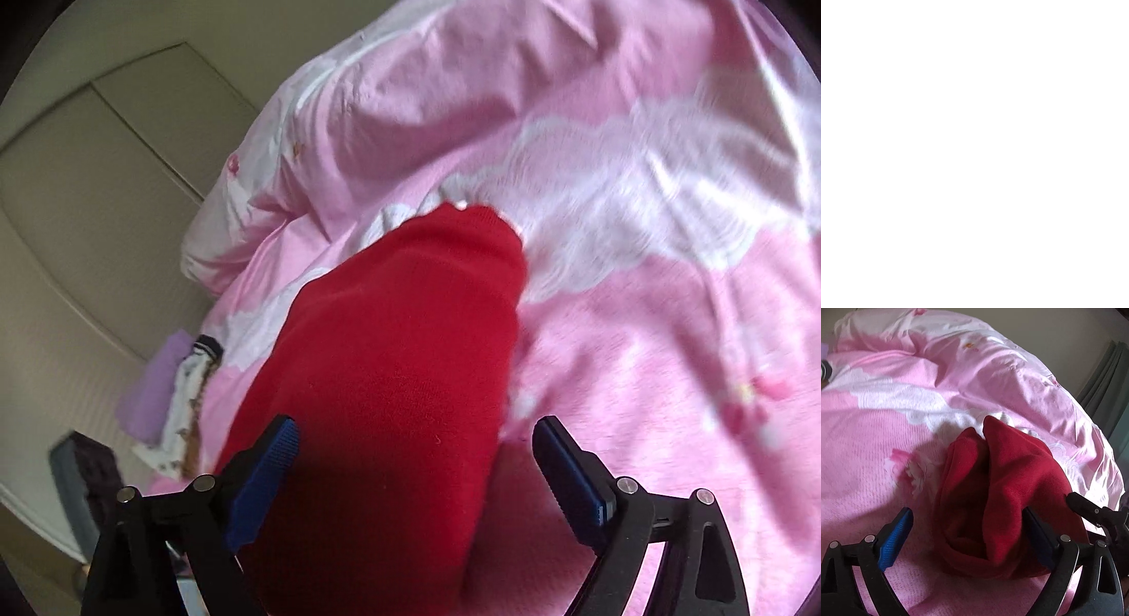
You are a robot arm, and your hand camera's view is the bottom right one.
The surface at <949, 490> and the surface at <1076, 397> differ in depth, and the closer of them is the surface at <949, 490>.
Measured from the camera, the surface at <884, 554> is 5.6 cm away.
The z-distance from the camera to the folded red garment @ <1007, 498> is 9.8 cm.
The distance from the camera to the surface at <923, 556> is 9.8 cm.
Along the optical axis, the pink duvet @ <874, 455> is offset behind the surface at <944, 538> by 2.4 cm.
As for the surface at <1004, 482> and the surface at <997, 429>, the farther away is the surface at <997, 429>.
